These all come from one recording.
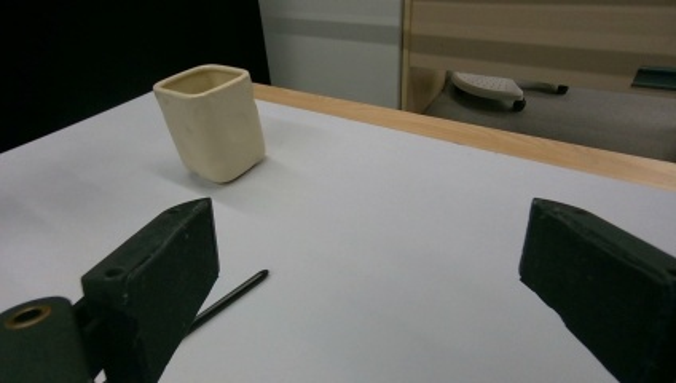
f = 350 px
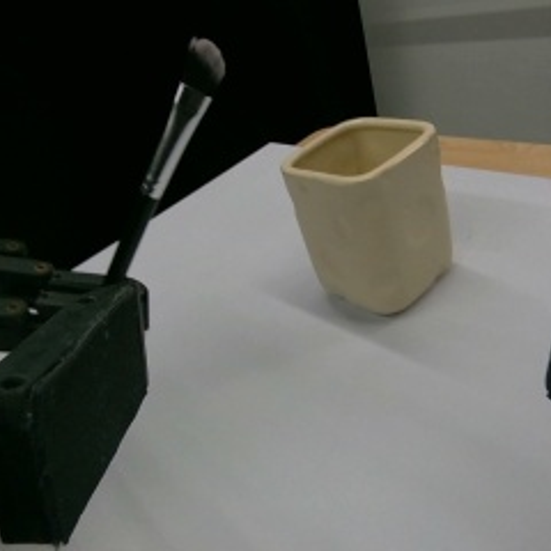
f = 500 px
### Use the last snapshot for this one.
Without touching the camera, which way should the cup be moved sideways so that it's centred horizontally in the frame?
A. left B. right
A.

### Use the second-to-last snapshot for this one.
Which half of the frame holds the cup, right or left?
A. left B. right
A.

